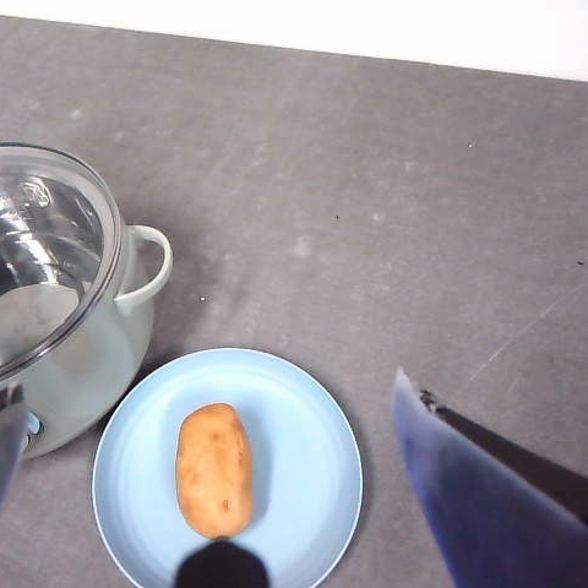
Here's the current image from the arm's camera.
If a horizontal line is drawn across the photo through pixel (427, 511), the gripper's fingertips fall above it.
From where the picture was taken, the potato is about 38 cm away.
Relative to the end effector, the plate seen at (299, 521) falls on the right.
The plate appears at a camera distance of 7 cm.
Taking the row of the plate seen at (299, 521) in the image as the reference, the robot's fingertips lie above it.
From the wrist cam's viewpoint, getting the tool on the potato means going down.
